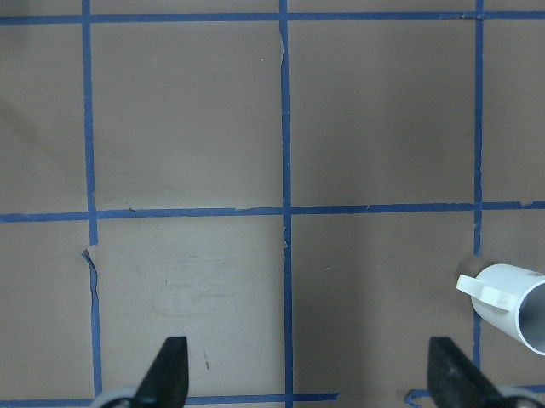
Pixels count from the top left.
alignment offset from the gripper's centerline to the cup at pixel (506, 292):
Right: 9.2 in, down: 2.5 in
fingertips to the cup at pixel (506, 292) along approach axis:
9.9 in
